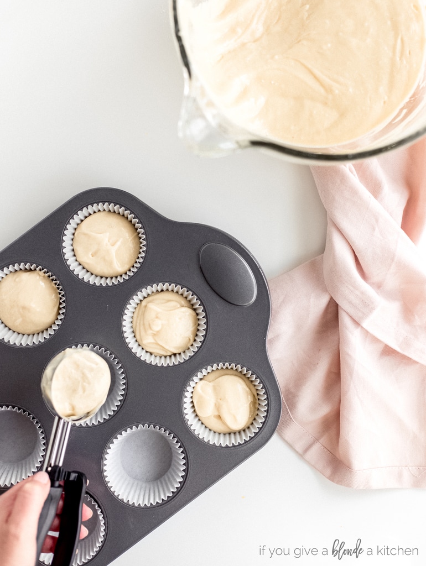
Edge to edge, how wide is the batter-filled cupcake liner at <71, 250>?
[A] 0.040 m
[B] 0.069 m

B

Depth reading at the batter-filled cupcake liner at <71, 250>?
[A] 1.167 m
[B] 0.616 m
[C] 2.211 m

B

